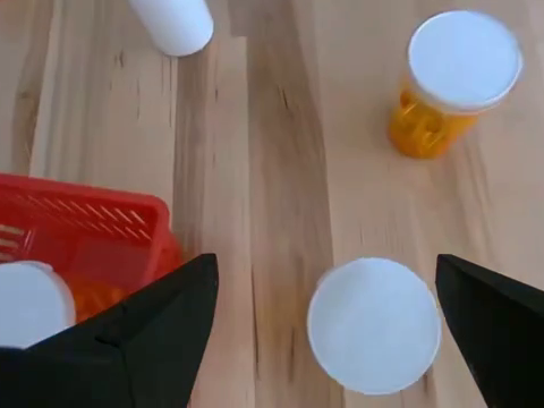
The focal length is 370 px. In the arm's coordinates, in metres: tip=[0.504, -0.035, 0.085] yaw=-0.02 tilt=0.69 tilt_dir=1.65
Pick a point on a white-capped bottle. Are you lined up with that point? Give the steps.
White-capped bottle: pixel (373, 325)
Spot straight below the gripper: (333, 275)
Gap right in the picture ≈ 0.013 m
Gap up in the picture ≈ -0.017 m
Picture right, in the arm's axes = (cos(yaw), sin(yaw)) = (cos(-0.02), sin(-0.02)) = (1.000, -0.020)
Picture up, in the arm's axes = (-sin(yaw), cos(yaw)) = (0.020, 1.000)
Move = gap right × picture right + gap up × picture up = 0.013 × (1.000, -0.020) + (-0.017) × (0.020, 1.000) = (0.013, -0.017) m
Goal = tip + move = (0.504, -0.035) + (0.013, -0.017) = (0.517, -0.052) m
Distance to move = √(0.013² + (-0.017)²) = 0.021 m
Lined up (within 0.02 m)? 0.021 ≥ 0.02, so no
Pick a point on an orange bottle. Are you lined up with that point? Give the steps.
Orange bottle: pixel (456, 79)
Spot straight below the gripper: (333, 275)
Gap right in the picture ≈ 0.051 m
Gap up in the picture ≈ 0.077 m
Picture right, in the arm's axes = (cos(yaw), sin(yaw)) = (cos(-0.02), sin(-0.02)) = (1.000, -0.020)
Picture up, in the arm's axes = (-sin(yaw), cos(yaw)) = (0.020, 1.000)
Move = gap right × picture right + gap up × picture up = 0.051 × (1.000, -0.020) + 0.077 × (0.020, 1.000) = (0.053, 0.076) m
Goal = tip + move = (0.504, -0.035) + (0.053, 0.076) = (0.557, 0.041) m
Distance to move = √(0.053² + 0.076²) = 0.093 m
Lined up (within 0.02 m)? 0.093 ≥ 0.02, so no
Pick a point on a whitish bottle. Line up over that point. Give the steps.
Whitish bottle: pixel (172, 23)
Spot straight below the gripper: (333, 275)
Gap right in the picture ≈ -0.086 m
Gap up in the picture ≈ 0.145 m
Picture right, in the arm's axes = (cos(yaw), sin(yaw)) = (cos(-0.02), sin(-0.02)) = (1.000, -0.020)
Picture up, in the arm's axes = (-sin(yaw), cos(yaw)) = (0.020, 1.000)
Move = gap right × picture right + gap up × picture up = -0.086 × (1.000, -0.020) + 0.145 × (0.020, 1.000) = (-0.083, 0.147) m
Goal = tip + move = (0.504, -0.035) + (-0.083, 0.147) = (0.421, 0.112) m
Distance to move = √((-0.083)² + 0.147²) = 0.169 m
Lined up already (within 0.02 m)? 0.169 ≥ 0.02, so no
